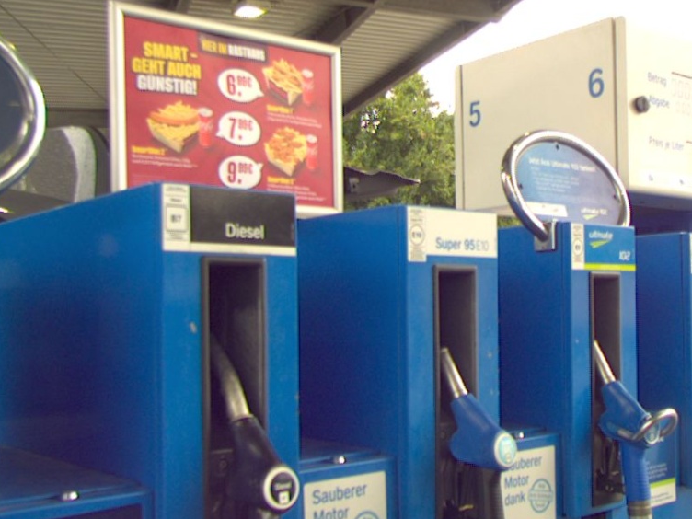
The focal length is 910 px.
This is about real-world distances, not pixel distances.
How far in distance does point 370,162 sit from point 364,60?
0.20 meters

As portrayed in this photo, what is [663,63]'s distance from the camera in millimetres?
2002

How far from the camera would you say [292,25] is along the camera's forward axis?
1430mm

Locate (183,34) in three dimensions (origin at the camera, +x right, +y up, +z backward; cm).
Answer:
(-26, 35, -155)

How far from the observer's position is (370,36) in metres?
1.54

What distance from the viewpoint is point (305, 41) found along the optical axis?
1524mm

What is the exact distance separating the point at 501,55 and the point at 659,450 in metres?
8.91

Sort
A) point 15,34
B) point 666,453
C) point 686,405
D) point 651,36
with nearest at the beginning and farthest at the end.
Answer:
point 15,34, point 651,36, point 666,453, point 686,405

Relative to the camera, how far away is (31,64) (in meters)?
1.06

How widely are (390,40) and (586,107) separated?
58 centimetres

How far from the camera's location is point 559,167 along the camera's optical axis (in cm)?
179

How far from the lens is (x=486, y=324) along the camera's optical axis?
1964 mm

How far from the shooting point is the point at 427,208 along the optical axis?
5.34 feet

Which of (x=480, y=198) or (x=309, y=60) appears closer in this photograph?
(x=309, y=60)

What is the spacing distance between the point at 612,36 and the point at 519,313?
60 centimetres

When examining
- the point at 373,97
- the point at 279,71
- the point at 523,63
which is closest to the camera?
the point at 279,71

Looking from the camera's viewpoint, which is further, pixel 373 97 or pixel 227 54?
pixel 373 97

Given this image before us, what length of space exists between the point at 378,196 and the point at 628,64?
0.61 m

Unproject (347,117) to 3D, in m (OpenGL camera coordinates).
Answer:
(0.01, 0.26, -1.75)

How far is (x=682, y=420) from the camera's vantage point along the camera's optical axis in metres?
12.5

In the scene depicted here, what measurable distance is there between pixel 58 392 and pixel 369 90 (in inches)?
50.4

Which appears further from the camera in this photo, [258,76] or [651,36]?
[651,36]

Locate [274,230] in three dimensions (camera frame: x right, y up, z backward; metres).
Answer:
(-0.10, 0.04, -1.30)
